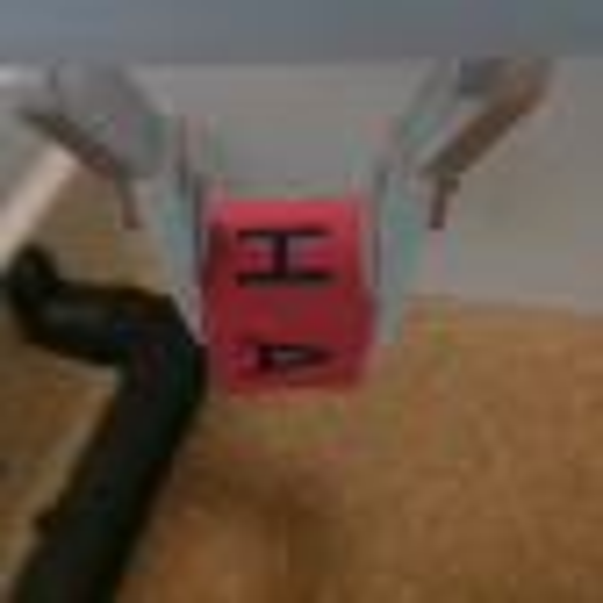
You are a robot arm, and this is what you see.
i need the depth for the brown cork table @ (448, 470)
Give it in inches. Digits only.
16.1
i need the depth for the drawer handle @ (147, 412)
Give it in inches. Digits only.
10.0
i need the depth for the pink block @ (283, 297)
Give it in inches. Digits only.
7.0
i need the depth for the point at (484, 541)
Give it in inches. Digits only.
15.0
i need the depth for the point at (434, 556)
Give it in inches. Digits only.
14.9
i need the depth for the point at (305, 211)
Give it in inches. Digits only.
7.5
